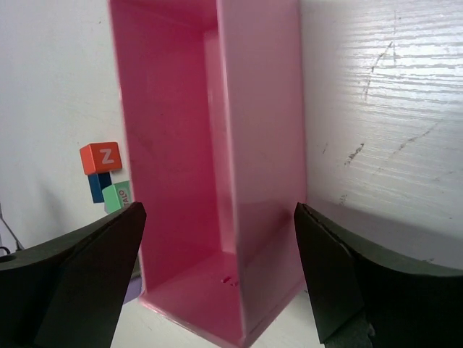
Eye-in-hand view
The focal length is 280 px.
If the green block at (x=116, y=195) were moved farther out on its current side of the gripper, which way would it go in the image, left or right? left
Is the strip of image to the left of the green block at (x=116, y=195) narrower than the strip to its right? yes
